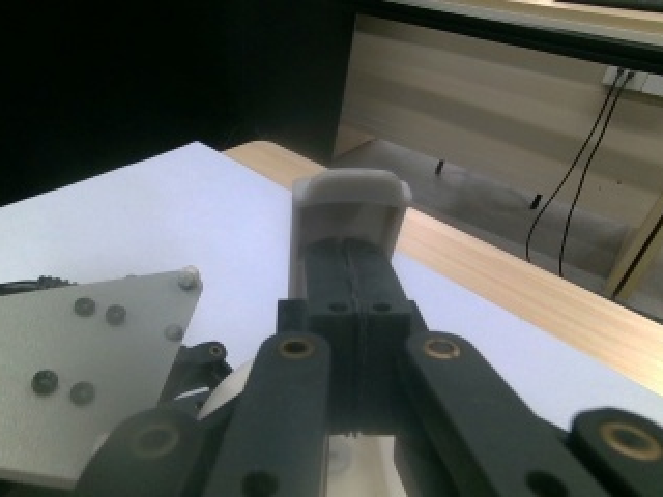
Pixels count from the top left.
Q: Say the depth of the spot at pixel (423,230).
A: 0.45 m
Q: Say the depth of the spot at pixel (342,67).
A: 1.31 m
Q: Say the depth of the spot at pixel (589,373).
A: 0.30 m
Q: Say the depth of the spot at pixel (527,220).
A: 1.77 m
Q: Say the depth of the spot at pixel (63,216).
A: 0.39 m
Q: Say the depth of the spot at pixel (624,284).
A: 1.41 m
